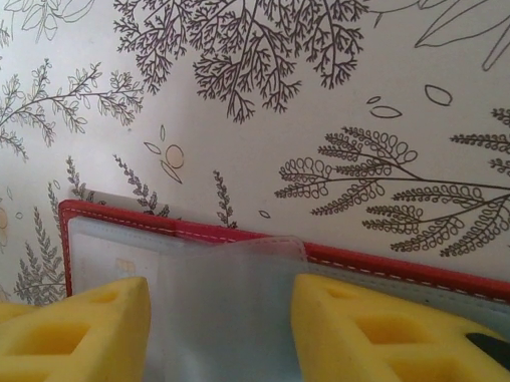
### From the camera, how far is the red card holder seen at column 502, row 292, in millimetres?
72

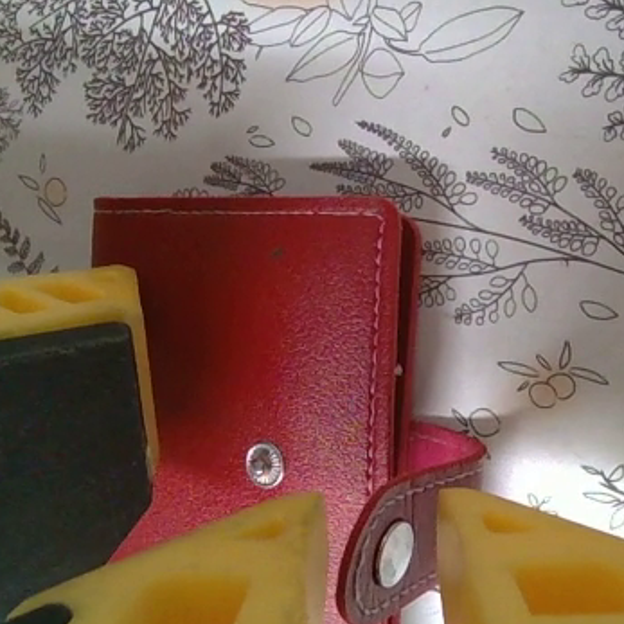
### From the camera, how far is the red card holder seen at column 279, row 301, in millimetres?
132

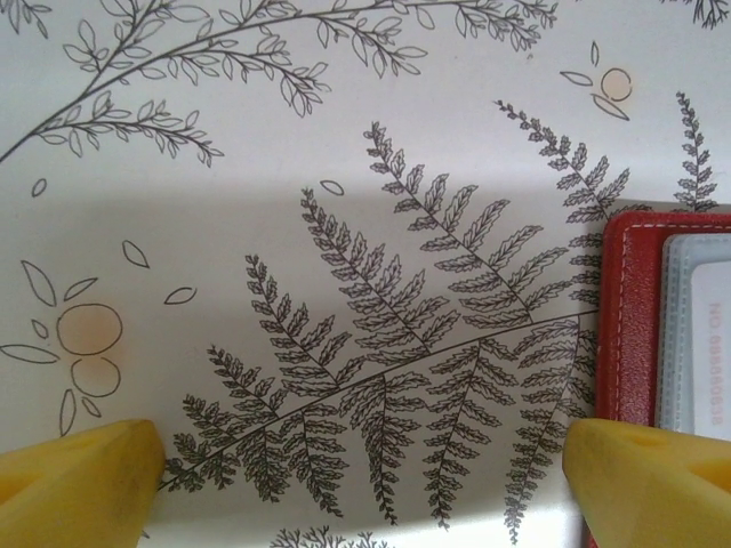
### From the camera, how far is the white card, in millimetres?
95

